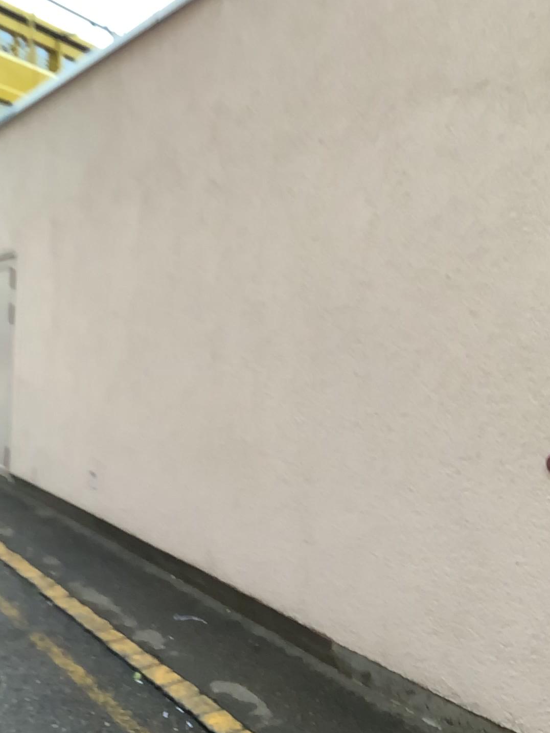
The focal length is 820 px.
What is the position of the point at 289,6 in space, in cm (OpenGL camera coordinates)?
(7, 177, -414)

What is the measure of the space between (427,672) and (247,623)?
4.06 ft

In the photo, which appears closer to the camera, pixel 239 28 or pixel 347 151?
pixel 347 151

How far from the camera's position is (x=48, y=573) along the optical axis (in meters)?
4.89

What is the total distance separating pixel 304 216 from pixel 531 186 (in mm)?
1293

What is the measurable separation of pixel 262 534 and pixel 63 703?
130 centimetres

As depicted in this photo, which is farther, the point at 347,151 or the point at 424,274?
the point at 347,151

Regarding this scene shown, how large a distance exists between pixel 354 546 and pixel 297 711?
0.73m

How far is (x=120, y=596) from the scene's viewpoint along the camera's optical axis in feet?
14.9

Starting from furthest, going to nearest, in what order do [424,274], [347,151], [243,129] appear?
[243,129], [347,151], [424,274]

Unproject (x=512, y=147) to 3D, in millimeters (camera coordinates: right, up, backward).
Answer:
(848, 780, -2978)

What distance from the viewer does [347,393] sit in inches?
144

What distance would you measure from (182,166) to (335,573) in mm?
2537

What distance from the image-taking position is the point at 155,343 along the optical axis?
500 cm

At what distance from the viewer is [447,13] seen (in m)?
3.29

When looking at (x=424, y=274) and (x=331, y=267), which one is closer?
(x=424, y=274)

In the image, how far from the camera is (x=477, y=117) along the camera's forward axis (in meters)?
3.12

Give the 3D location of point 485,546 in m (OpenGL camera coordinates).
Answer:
(0.77, -0.66, -2.99)

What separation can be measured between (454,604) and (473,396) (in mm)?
792

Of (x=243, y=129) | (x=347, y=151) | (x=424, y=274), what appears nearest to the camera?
(x=424, y=274)

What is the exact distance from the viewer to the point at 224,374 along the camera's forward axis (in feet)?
14.5

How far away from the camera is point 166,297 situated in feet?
16.1

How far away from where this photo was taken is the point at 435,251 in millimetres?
3258
